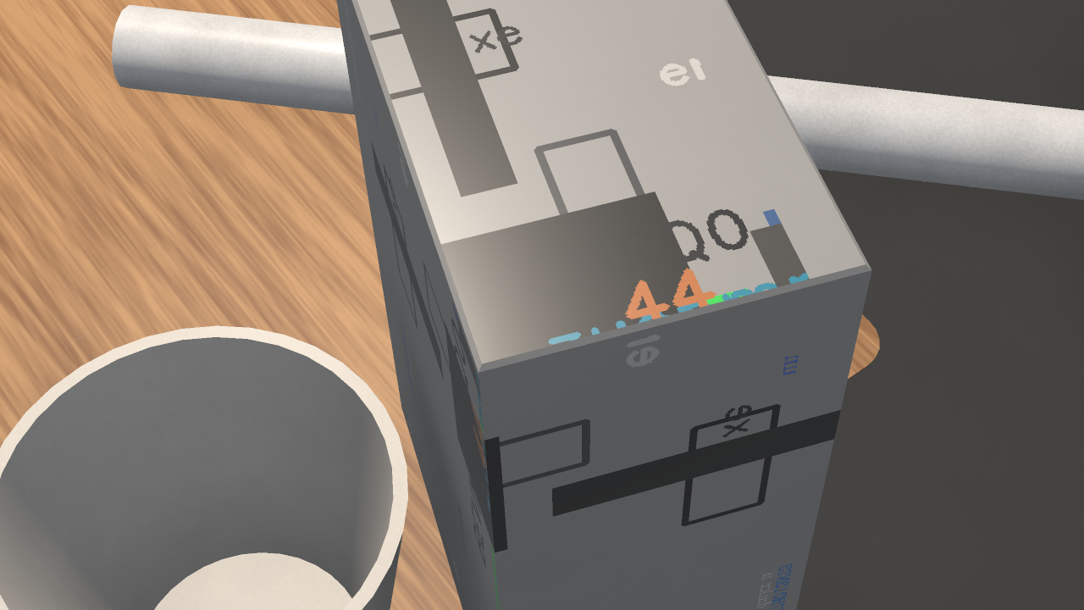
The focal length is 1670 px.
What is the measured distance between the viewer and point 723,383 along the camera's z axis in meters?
0.268

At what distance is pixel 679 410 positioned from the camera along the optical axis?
0.270 metres

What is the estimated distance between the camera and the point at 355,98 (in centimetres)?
33.8

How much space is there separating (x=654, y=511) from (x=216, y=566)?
152 mm

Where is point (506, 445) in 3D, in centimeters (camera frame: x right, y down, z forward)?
(-0.6, 2.2, 26.3)

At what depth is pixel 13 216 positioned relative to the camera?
0.480 m

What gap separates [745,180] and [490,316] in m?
0.048

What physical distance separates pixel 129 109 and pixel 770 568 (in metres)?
0.269

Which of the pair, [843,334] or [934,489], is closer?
[843,334]

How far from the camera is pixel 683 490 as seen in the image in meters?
0.291

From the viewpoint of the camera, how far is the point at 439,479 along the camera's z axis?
1.214 ft

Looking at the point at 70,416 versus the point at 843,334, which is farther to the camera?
the point at 70,416

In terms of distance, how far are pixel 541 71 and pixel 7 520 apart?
150mm

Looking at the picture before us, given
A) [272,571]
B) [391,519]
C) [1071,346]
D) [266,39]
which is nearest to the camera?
[391,519]

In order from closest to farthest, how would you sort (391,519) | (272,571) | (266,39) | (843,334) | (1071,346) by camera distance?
(843,334)
(391,519)
(272,571)
(1071,346)
(266,39)

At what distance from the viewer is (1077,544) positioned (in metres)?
0.411

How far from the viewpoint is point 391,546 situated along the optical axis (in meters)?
0.327

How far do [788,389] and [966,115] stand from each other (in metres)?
0.212

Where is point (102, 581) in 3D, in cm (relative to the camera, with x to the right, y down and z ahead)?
(-9.9, 6.3, 37.9)

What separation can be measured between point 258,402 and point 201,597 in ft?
0.198

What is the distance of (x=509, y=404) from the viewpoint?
0.254 meters

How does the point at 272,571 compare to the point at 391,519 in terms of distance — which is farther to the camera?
the point at 272,571

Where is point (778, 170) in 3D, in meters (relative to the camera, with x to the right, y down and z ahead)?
(0.038, -0.021, 0.266)
